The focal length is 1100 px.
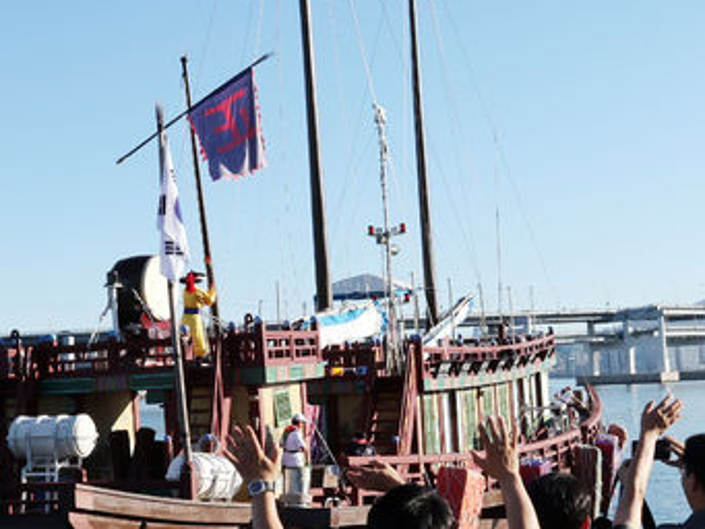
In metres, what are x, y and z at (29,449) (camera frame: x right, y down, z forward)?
(-4.55, 2.62, 16.30)

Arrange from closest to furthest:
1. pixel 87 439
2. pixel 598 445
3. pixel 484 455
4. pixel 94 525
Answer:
pixel 484 455 → pixel 94 525 → pixel 87 439 → pixel 598 445

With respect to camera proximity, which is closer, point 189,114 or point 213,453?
point 213,453

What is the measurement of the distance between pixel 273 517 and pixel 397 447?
50.6 ft

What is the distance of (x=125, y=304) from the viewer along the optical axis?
19950 mm

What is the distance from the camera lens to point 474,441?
22.0 metres

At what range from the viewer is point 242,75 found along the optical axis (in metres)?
20.7

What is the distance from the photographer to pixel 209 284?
2181 centimetres

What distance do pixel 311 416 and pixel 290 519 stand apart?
4.05m

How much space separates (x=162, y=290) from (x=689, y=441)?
53.7ft

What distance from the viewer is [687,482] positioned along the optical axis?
4.84 metres

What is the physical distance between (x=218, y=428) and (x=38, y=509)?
3000mm

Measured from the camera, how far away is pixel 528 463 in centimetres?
2012

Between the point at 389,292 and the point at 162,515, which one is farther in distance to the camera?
the point at 389,292

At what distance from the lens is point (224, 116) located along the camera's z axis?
2112 centimetres

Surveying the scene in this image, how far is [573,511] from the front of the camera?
416 cm

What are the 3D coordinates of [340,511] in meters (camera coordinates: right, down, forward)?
(-0.16, 3.54, 16.02)

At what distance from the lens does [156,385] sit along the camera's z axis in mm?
17978

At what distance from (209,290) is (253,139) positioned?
2917 millimetres

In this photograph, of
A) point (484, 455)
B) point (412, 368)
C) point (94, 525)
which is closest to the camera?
point (484, 455)

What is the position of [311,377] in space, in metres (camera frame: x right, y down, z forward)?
(-0.67, 1.87, 18.55)

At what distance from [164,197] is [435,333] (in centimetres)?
924

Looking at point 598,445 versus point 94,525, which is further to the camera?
point 598,445
